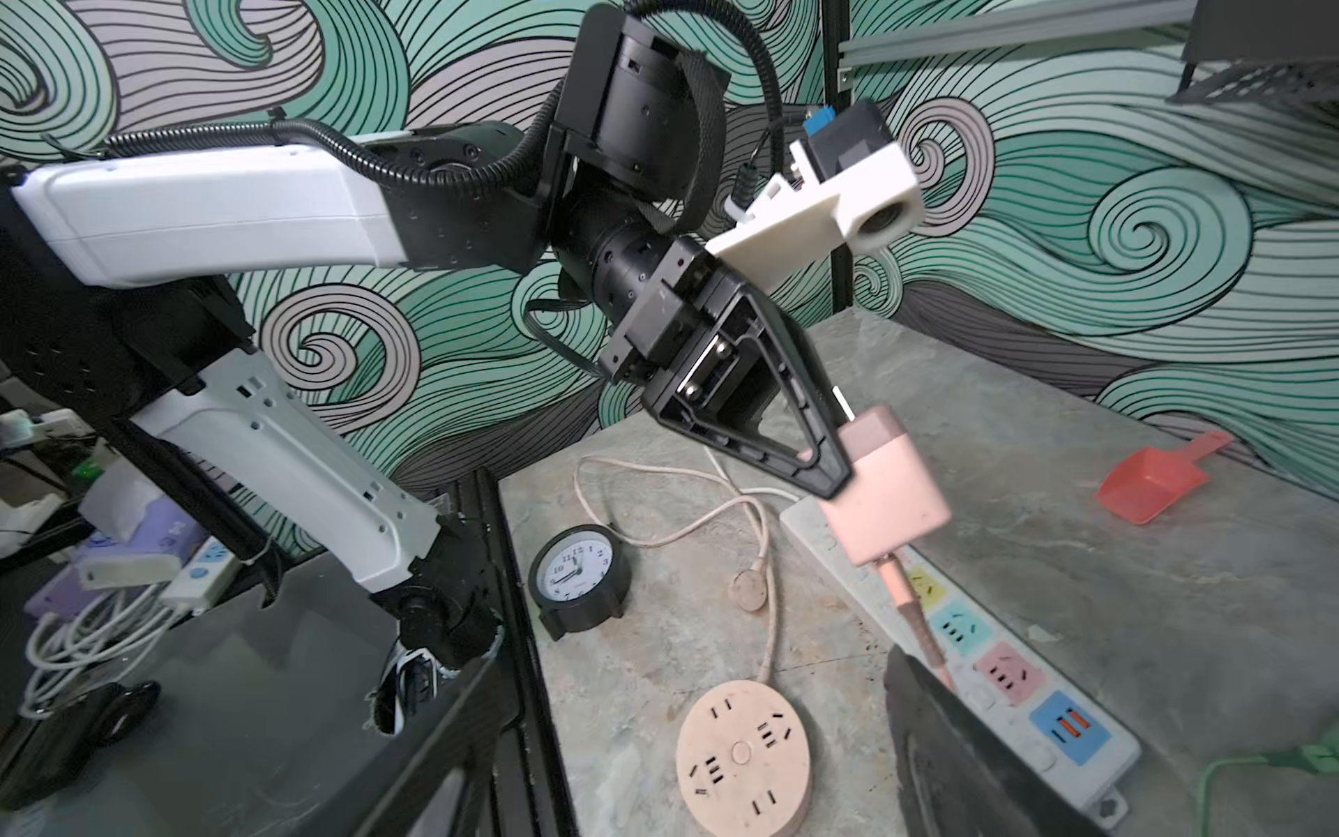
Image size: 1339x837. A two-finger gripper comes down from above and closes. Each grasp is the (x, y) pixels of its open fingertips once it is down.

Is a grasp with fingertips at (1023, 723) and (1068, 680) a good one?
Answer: No

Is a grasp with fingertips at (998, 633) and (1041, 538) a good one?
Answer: No

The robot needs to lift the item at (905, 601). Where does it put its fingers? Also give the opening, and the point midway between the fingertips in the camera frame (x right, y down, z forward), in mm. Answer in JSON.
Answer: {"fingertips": [[899, 670], [934, 610]], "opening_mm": 30, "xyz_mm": [90, 84, 186]}

